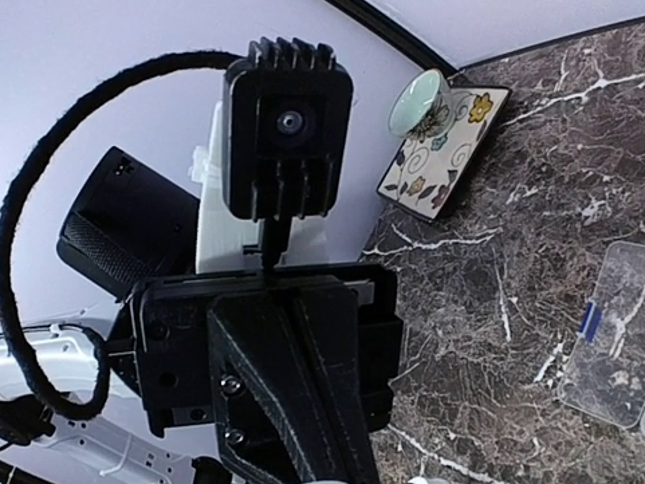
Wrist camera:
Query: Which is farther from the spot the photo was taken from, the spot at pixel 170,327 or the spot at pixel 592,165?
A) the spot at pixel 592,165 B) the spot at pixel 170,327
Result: A
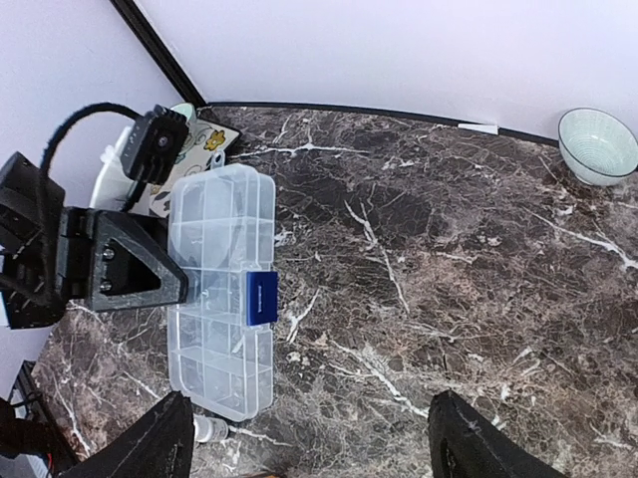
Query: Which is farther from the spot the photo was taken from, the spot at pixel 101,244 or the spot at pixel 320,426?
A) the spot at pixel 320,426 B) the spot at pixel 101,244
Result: A
